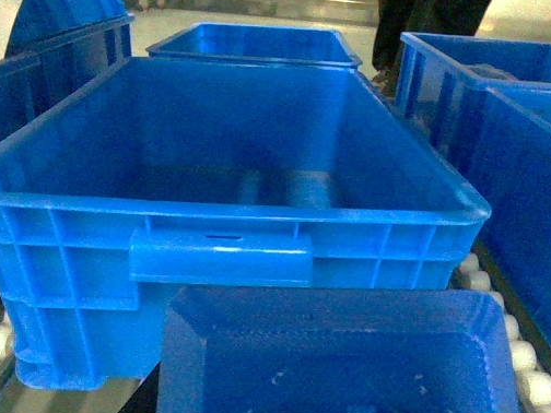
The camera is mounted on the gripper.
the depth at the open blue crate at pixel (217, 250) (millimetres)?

240 millimetres.

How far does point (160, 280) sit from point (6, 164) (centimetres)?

14 centimetres.

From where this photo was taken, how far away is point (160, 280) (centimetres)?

25 centimetres.

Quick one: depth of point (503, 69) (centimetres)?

99 centimetres.

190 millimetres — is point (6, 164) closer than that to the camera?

No.

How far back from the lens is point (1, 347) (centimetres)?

36 centimetres.

